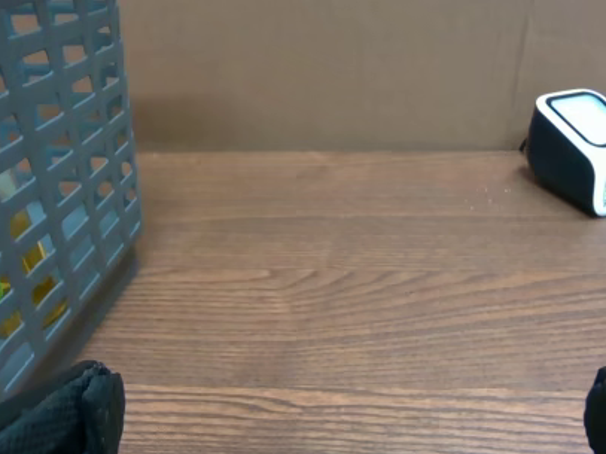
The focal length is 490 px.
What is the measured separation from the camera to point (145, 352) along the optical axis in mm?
343

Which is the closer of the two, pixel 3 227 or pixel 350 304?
pixel 3 227

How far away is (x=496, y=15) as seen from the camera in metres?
0.516

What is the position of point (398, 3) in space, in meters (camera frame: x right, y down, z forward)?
(0.107, -0.250, 0.528)

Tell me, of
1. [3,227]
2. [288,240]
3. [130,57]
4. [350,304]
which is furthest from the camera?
[130,57]

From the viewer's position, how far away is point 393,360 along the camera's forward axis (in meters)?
0.316

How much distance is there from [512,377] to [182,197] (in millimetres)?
380

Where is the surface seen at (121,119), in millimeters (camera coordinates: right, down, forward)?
(-126, -75, 347)

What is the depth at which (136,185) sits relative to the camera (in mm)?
387

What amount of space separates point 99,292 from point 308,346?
0.162 metres

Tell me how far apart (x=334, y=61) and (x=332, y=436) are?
0.436 m

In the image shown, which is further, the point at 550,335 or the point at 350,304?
the point at 350,304

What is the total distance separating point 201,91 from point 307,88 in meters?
0.135

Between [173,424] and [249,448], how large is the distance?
4.9 centimetres

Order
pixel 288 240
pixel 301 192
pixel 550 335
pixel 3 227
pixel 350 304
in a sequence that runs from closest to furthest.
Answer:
pixel 3 227
pixel 550 335
pixel 350 304
pixel 288 240
pixel 301 192

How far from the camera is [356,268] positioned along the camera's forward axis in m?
0.405

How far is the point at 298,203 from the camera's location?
50.7 cm

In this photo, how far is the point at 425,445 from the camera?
26.3cm

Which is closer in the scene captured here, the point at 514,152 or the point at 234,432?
the point at 234,432

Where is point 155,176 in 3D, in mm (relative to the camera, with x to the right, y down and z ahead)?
(-173, -60, 589)

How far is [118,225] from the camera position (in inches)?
14.22

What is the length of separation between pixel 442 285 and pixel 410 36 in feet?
1.029

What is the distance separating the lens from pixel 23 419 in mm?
77
